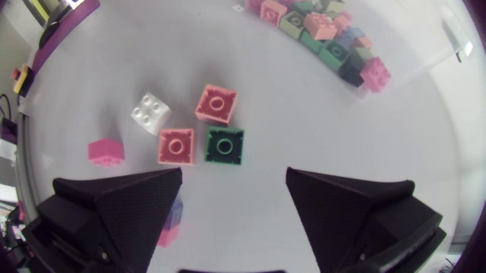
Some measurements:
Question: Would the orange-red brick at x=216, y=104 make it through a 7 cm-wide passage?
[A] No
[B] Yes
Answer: B

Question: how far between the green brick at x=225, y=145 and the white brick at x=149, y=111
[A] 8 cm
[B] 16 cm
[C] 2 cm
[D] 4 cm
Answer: A

